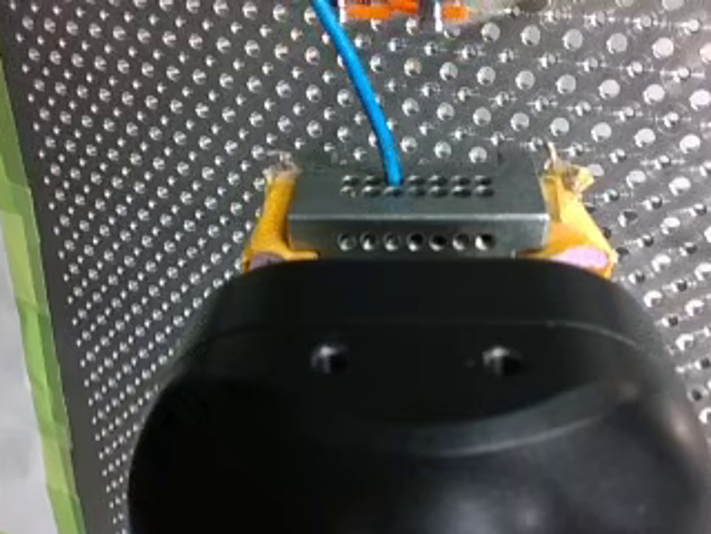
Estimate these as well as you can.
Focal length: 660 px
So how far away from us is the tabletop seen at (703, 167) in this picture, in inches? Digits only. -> 12.0
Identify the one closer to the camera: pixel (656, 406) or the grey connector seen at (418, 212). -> pixel (656, 406)
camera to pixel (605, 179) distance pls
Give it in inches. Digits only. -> 12.9
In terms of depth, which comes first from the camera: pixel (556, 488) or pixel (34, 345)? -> pixel (556, 488)
